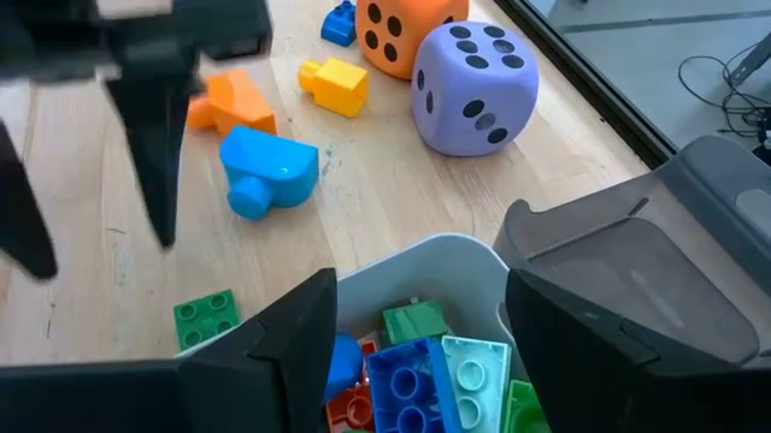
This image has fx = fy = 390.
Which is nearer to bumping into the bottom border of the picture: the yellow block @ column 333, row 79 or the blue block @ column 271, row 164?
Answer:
the blue block
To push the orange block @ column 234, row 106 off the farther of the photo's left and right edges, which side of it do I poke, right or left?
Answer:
left
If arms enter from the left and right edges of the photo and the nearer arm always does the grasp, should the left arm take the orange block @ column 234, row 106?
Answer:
yes
